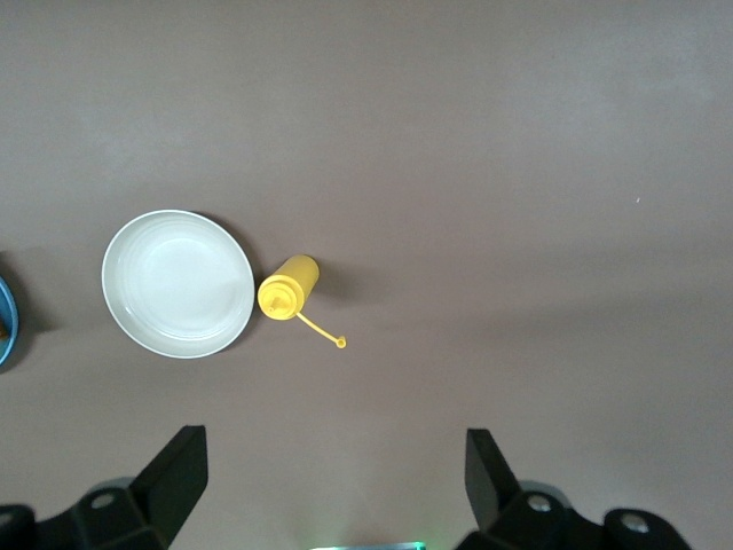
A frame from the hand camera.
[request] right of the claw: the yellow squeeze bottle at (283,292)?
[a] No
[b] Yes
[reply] a
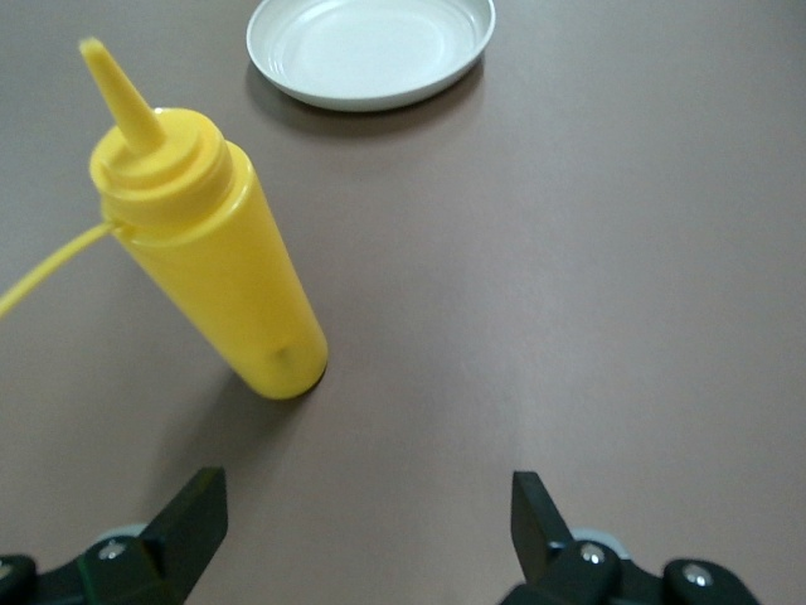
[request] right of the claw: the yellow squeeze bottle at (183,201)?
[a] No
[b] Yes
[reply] a
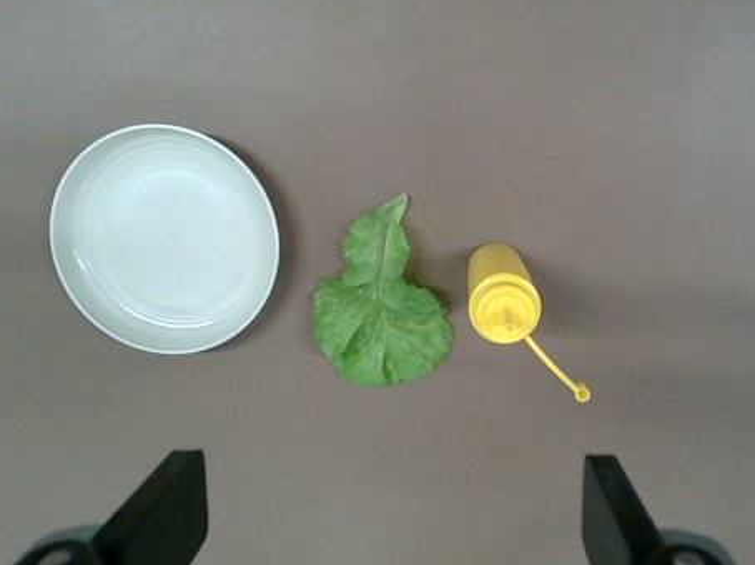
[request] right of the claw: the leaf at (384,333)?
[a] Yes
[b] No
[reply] b
